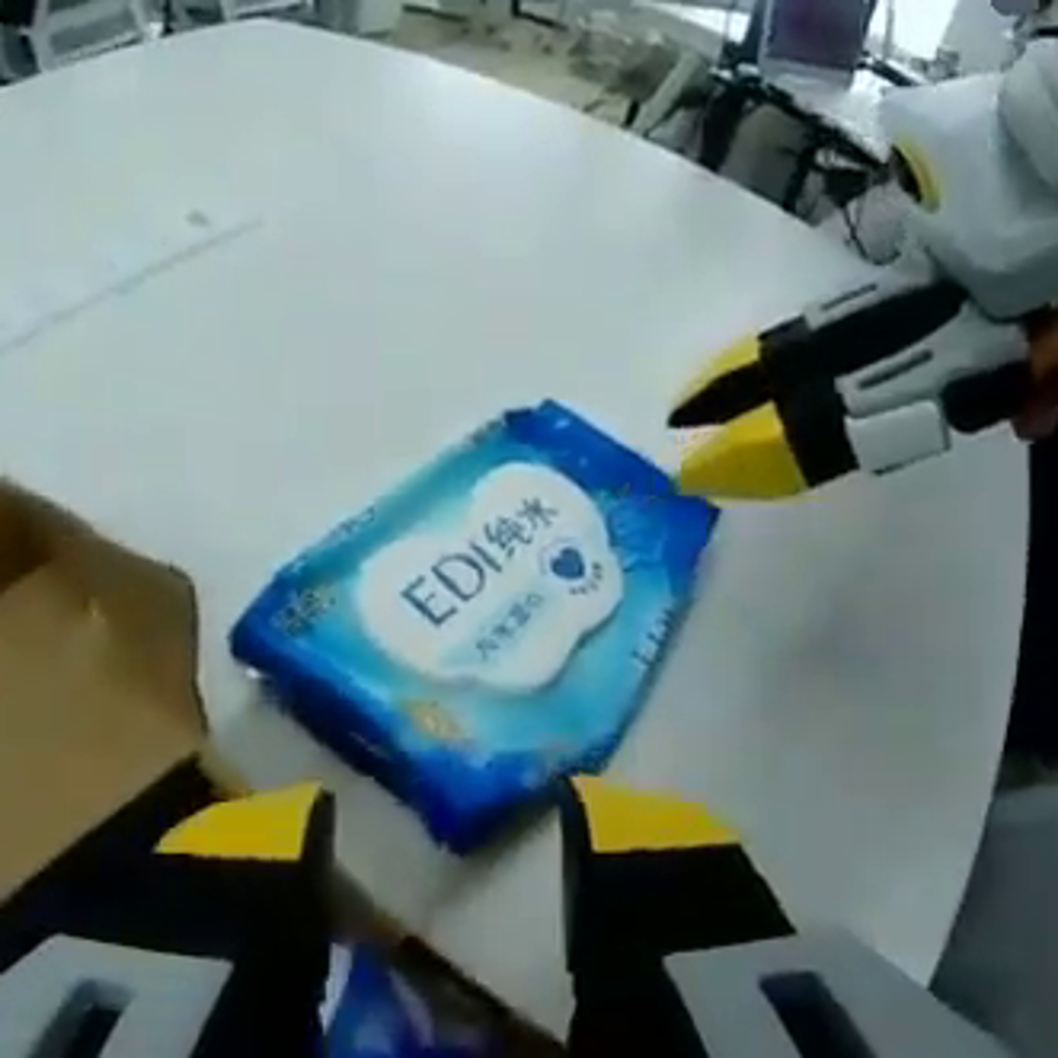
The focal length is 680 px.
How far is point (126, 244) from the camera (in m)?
0.406
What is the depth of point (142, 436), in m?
0.303
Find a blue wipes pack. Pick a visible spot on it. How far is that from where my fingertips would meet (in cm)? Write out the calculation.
Where the fingertips would meet: at (437, 750), depth ≈ 12.4 cm
Blue wipes pack: at (471, 631), depth ≈ 22.2 cm
Ahead = object depth - fingertip depth = 22.2 - 12.4 = 9.8 cm
Right of the fingertips ≈ 1.0 cm
Down from the fingertips ≈ -0.3 cm
Total distance = √(ahead² + right² + down²) = √(9.8² + 1.0² + (-0.3)²) = 9.9 cm
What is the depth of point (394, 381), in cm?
34.8
